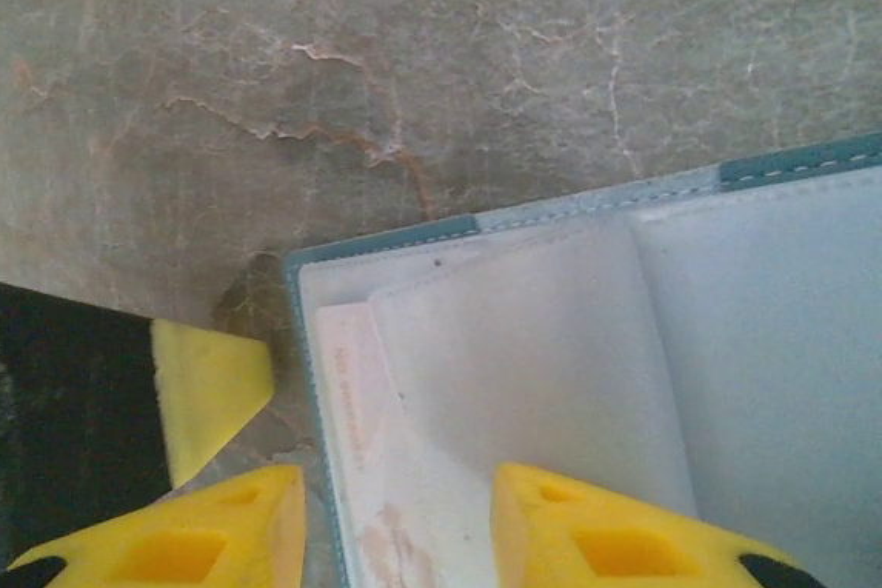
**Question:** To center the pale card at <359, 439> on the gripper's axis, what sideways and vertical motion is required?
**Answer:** left: 0.3 inches, down: 0.9 inches

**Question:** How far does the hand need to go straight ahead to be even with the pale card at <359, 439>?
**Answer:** 1.5 inches

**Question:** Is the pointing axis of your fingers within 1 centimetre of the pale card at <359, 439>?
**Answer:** no

